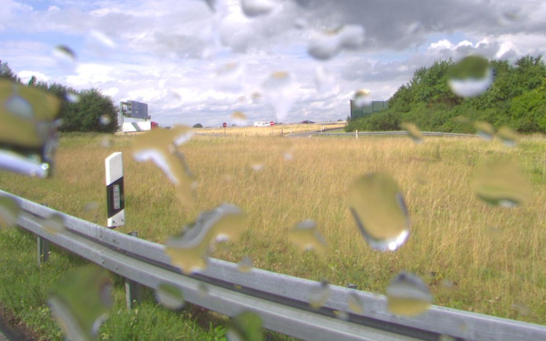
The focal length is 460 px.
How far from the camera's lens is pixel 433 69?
71795 millimetres

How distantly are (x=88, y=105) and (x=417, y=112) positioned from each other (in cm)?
4978

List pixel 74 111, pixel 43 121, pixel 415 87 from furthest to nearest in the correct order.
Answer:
pixel 415 87 > pixel 74 111 > pixel 43 121

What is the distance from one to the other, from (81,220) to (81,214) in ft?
0.36

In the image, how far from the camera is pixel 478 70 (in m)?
67.7

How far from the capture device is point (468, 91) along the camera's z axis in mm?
58345

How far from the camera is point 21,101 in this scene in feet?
209

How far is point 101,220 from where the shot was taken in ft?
25.9

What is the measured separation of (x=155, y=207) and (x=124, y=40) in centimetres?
576

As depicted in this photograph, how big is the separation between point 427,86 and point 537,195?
59582 mm

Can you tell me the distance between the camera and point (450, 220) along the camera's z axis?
8743 millimetres

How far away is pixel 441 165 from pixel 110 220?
16.3 m

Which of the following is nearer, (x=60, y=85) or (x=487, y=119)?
(x=487, y=119)

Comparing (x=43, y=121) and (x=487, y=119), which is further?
(x=43, y=121)

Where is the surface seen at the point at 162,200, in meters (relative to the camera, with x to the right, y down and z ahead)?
(-2.24, 0.58, 9.48)

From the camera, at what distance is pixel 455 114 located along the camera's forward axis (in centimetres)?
5778

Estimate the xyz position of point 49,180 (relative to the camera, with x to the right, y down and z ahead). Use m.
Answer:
(-6.65, 0.27, 13.89)

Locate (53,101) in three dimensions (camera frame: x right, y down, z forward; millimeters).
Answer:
(-32831, -10057, 69208)

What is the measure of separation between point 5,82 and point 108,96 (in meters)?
15.5

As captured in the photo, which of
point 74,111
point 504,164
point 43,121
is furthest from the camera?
point 74,111

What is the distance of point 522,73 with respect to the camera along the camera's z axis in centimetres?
5842

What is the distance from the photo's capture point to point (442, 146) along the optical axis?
2655cm

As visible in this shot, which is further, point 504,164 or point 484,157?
point 484,157
